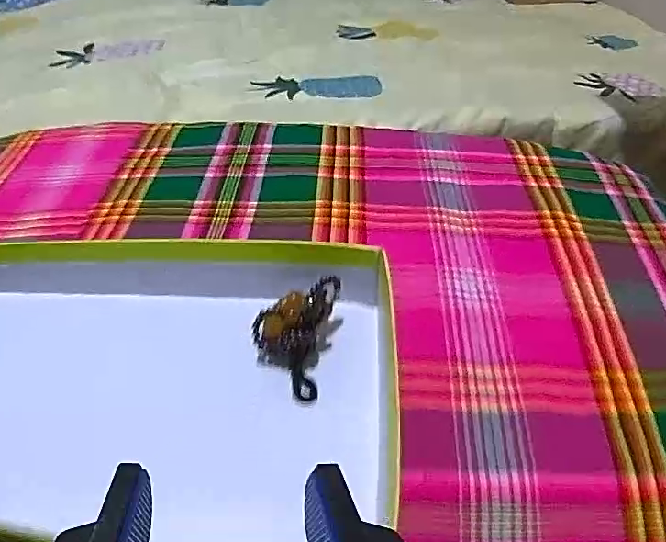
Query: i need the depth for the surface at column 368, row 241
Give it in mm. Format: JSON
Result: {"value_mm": 323}
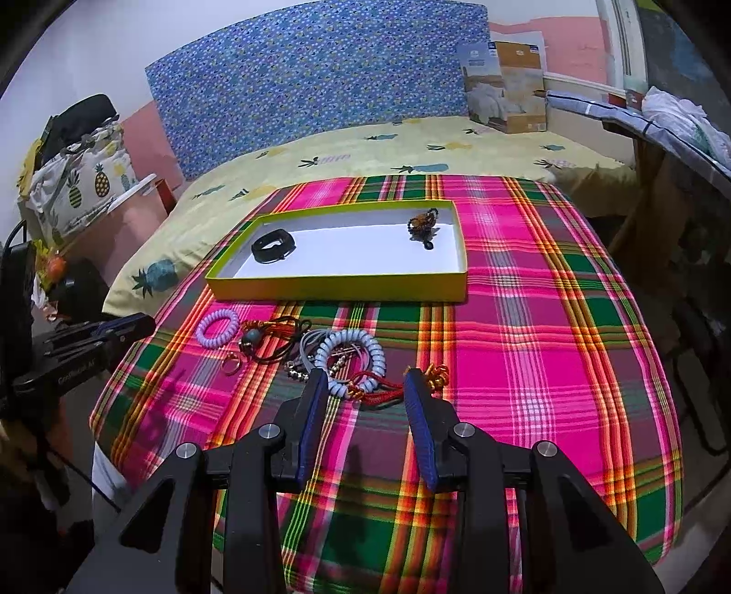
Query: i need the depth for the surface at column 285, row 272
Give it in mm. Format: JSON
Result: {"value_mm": 319}
